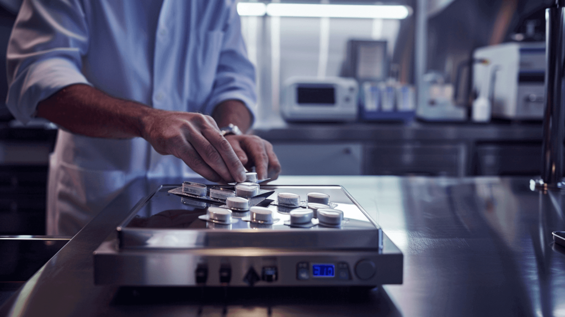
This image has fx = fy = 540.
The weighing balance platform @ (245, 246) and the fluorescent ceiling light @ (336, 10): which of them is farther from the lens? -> the fluorescent ceiling light
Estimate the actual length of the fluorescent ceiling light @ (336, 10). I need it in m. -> 0.901 m
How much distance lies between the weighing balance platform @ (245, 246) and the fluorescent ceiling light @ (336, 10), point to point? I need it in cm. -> 226.3 cm
